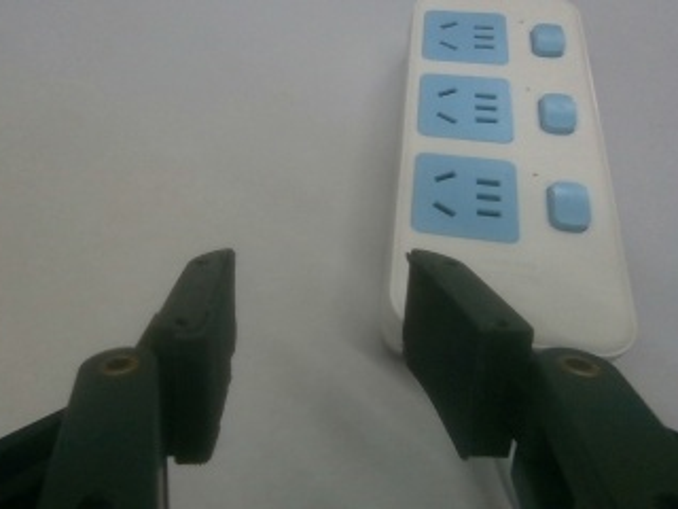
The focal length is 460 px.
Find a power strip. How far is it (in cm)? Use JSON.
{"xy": [505, 185], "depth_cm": 15.6}
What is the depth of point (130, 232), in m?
0.193
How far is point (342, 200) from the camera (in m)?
0.193
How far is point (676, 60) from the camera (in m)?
0.218
